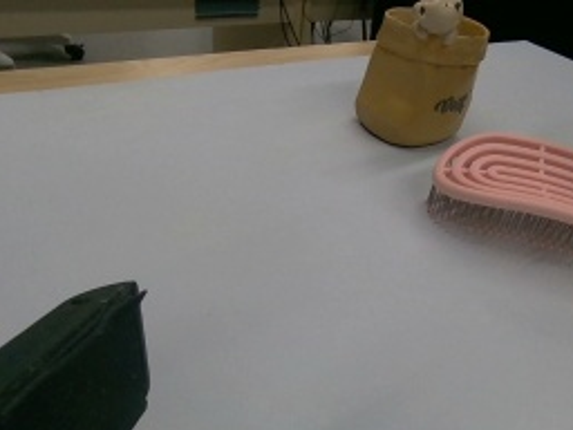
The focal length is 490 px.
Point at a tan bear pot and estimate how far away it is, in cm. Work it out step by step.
Position in the image: (412, 101)
Opposite edges: (398, 145), (434, 37)
Size in the image = sqrt((434 - 398)**2 + (145 - 37)**2) = 114 px
Physical size ~ 7.2 cm
Depth = focal length * physical size / size in the image = 490 * 7.2 / 114 = 30.9 cm
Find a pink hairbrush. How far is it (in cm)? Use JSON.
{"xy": [522, 187], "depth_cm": 27.3}
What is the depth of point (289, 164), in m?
0.310
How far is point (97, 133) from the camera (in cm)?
30.5
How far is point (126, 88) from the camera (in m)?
0.361
